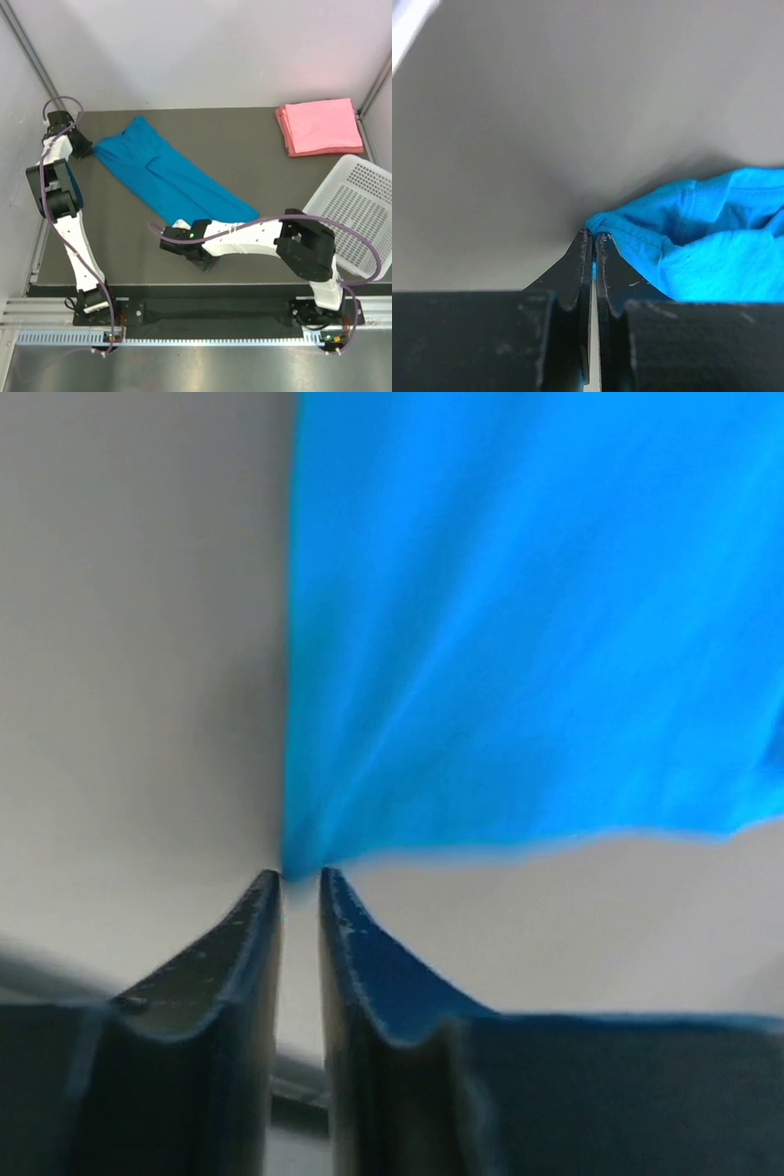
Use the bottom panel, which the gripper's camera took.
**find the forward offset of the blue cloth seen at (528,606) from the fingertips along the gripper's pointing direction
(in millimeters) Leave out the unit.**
30

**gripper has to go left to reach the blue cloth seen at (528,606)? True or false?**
False

